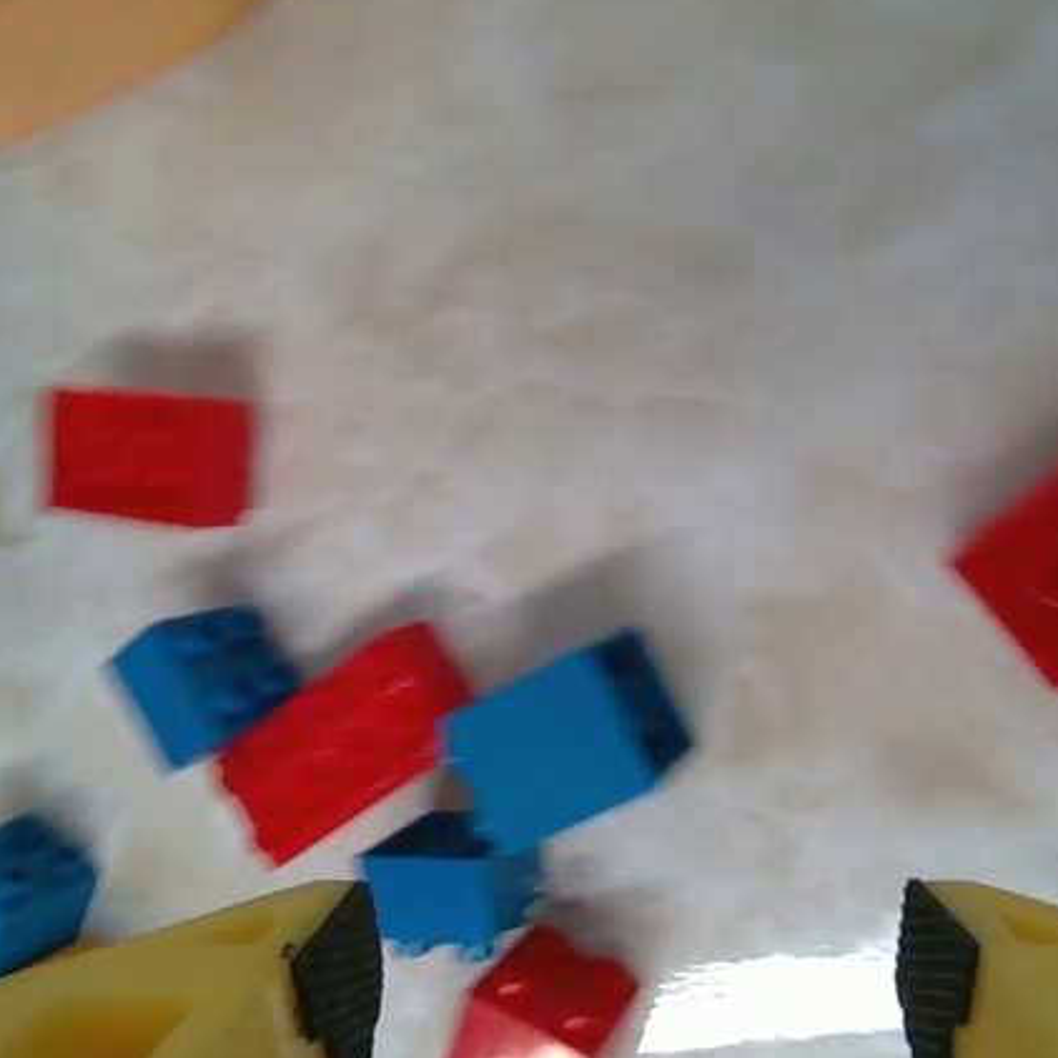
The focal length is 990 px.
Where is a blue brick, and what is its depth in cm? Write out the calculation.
Pixel: (201, 678)
Edges: (140, 718), (268, 633)
Apparent size = √((268 - 140)² + (718 - 633)²) = 154 px
Physical size ≈ 3.6 cm
Distance = focal length · physical size / apparent size = 990 · 3.6 / 154 = 23.1 cm
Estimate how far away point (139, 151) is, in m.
0.258
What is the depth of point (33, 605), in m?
0.283
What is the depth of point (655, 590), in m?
0.221
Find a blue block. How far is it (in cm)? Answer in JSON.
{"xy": [1, 896], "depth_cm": 25.6}
